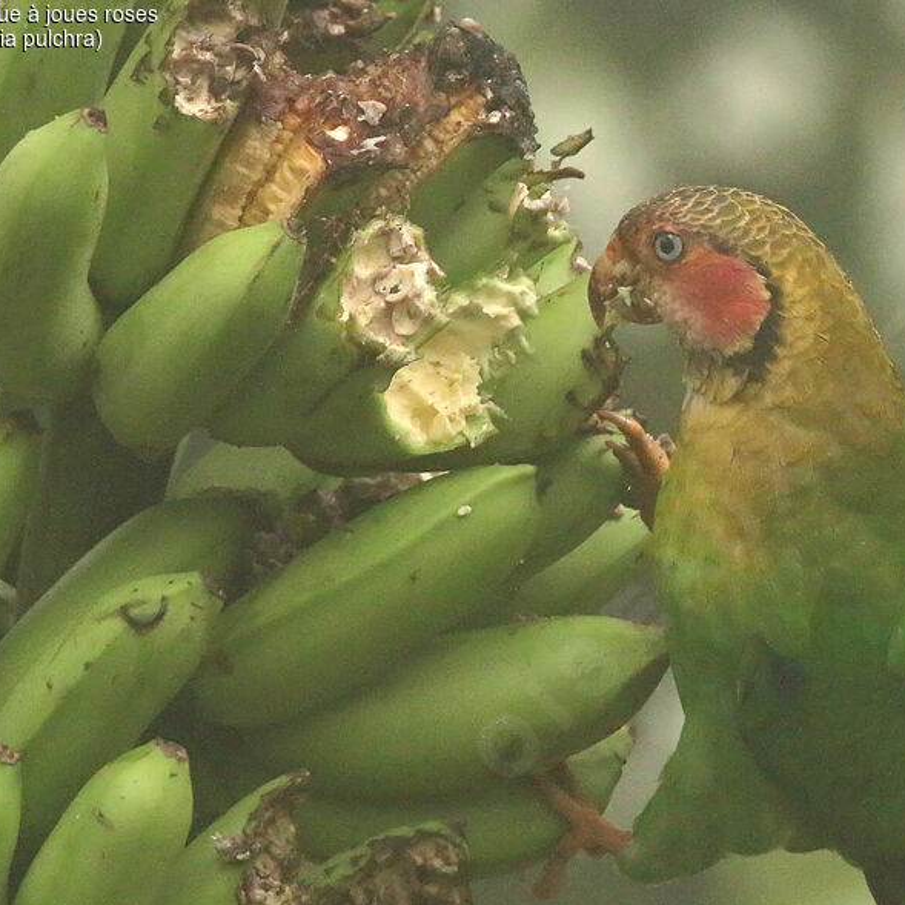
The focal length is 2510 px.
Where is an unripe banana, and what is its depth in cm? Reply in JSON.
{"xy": [475, 709], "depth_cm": 63.1}
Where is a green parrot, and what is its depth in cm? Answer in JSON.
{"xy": [796, 564], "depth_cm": 70.6}
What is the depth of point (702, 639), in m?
0.696
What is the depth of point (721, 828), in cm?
73.2
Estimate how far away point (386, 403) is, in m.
0.608
